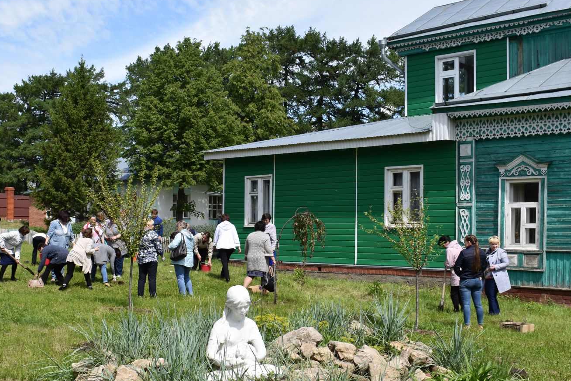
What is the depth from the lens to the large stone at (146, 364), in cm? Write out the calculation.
Edge pixels: (131, 364), (165, 362)
True size across the view ~ 32.6 cm
Size in the image = sqrt((165 - 131)**2 + (364 - 362)**2) = 34 px
Focal length ~ 710 px
Depth = focal length * true size / size in the image = 710 * 32.6 / 34 = 680.8 cm
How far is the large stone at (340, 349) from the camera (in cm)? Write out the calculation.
Edge pixels: (327, 346), (355, 352)
True size across the view ~ 29.5 cm
Size in the image = sqrt((355 - 327)**2 + (352 - 346)**2) = 29 px
Depth = focal length * true size / size in the image = 710 * 29.5 / 29 = 722.2 cm
